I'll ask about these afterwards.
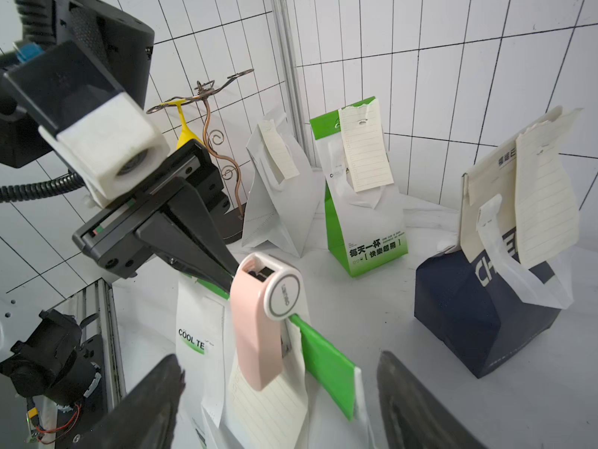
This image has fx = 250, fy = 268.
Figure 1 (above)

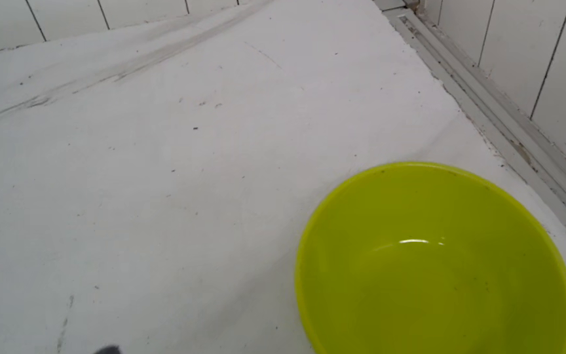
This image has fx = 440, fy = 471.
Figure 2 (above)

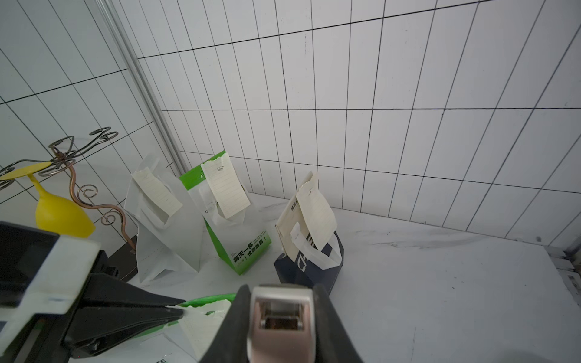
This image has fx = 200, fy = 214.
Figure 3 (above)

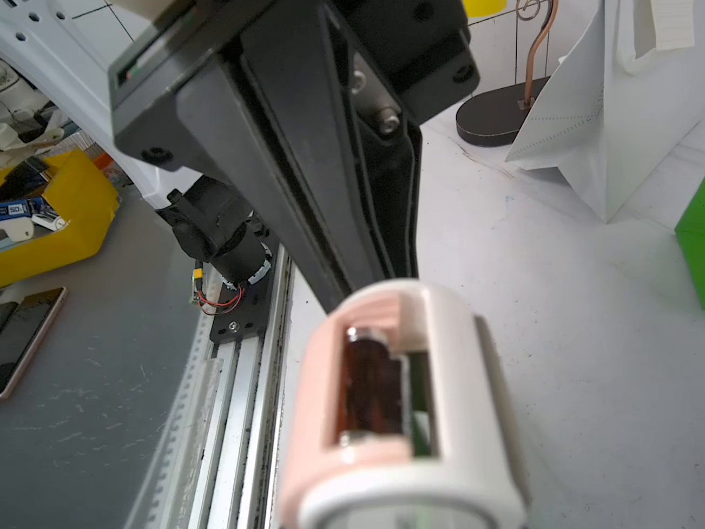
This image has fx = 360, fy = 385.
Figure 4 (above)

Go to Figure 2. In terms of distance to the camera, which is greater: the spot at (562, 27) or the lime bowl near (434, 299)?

spot at (562, 27)

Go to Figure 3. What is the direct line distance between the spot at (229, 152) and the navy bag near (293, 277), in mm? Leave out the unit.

484

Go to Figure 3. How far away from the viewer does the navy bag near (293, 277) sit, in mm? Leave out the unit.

392

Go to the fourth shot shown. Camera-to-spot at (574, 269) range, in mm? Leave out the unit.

355

